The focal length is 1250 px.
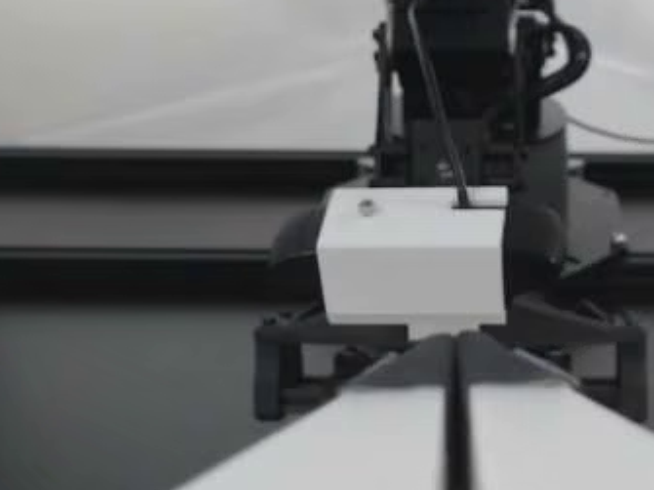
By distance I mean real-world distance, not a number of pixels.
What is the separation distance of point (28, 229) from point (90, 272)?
98 mm

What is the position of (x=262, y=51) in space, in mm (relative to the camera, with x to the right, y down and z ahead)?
(-47, -145, 956)

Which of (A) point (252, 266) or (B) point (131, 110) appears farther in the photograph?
(B) point (131, 110)

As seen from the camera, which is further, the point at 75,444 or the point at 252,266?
the point at 252,266

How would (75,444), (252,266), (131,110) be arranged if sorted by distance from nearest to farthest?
(75,444) → (252,266) → (131,110)

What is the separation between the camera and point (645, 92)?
926 millimetres

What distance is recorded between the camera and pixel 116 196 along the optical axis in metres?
0.92

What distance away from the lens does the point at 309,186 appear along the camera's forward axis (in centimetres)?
91.7

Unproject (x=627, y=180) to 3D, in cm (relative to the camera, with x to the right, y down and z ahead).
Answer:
(21.6, -4.7, 88.6)

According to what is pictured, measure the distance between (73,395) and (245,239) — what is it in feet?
0.64

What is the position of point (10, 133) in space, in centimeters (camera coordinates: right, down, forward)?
(-24.2, -8.5, 100.1)

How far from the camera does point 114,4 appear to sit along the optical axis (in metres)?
0.95

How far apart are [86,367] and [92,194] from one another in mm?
234

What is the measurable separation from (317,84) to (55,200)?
8.30 inches

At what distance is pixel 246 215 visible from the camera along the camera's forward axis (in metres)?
0.88

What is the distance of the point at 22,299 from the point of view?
2.596 ft

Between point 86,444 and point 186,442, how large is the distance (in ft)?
0.17

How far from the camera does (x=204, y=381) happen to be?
0.70 meters

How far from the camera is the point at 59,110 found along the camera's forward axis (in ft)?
3.25

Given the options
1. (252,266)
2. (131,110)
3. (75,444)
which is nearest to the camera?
(75,444)

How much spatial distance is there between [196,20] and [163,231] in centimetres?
17.9

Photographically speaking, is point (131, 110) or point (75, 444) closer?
point (75, 444)

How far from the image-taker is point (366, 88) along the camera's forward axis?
3.157 feet
